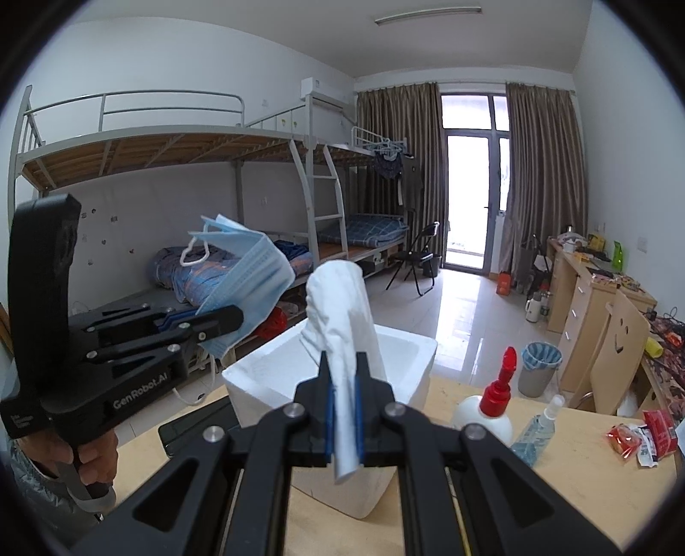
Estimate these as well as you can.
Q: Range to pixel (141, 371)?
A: 0.3 ft
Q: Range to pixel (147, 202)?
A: 5.2 ft
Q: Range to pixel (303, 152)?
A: 5.7 ft
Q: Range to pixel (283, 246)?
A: 6.3 ft
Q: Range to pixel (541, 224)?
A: 8.0 ft
